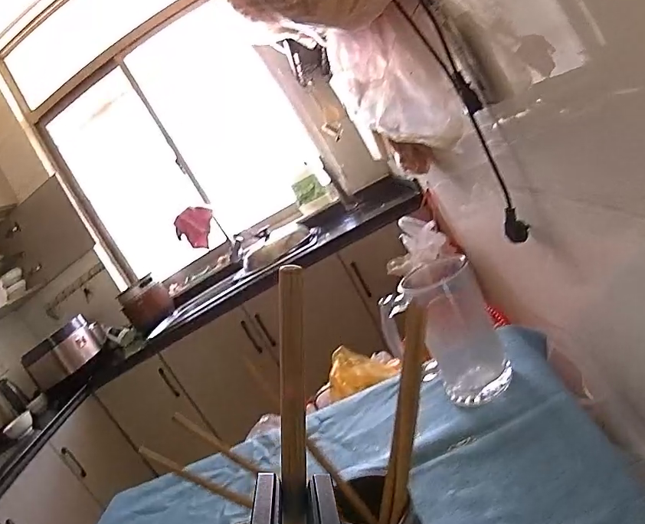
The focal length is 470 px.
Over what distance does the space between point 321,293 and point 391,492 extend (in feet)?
4.260

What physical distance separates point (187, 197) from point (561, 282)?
1836 millimetres

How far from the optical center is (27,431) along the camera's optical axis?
138.6 cm

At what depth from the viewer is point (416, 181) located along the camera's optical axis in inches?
59.11

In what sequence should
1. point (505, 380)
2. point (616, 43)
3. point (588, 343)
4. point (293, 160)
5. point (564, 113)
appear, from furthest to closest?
point (293, 160) > point (588, 343) > point (505, 380) > point (564, 113) > point (616, 43)

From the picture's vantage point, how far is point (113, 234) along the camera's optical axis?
2187 millimetres

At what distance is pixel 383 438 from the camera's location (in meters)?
0.509

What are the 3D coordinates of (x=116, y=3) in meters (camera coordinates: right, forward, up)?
(-0.971, 1.958, 1.371)

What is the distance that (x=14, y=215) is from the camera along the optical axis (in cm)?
204.5

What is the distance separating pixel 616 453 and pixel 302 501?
1.107 ft

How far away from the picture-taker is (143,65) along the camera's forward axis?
2.032 metres

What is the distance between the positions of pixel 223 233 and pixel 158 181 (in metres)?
0.436

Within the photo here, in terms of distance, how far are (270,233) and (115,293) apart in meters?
0.887

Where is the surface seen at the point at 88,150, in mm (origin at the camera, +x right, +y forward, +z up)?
(-1142, 2119, 612)

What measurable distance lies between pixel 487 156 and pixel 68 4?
2.327 meters

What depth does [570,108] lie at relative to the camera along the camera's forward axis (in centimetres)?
38.8

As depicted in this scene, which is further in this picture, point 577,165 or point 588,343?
point 588,343

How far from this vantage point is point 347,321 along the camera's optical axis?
5.174 feet

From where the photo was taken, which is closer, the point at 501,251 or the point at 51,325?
the point at 501,251

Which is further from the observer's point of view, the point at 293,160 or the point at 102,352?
the point at 293,160

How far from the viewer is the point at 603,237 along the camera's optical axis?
0.445 m

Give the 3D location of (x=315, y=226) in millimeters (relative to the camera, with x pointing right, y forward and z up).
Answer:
(-29, 1937, 147)

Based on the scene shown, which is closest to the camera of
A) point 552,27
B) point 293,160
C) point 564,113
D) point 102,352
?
point 552,27
